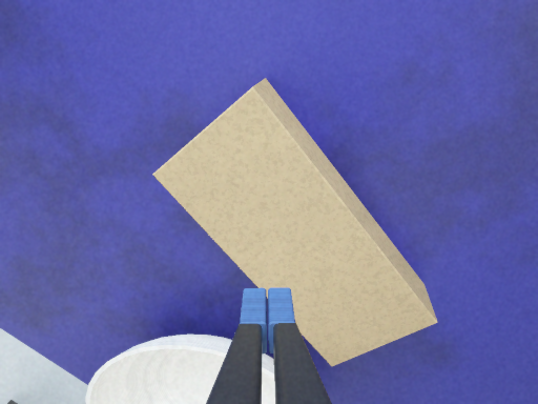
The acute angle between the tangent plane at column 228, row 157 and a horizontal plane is 0 deg.
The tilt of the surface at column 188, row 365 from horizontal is 0 deg.
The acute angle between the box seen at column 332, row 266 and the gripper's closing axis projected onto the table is 51 deg.
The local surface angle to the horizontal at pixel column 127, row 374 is 47 deg.
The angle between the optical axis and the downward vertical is 27 deg.
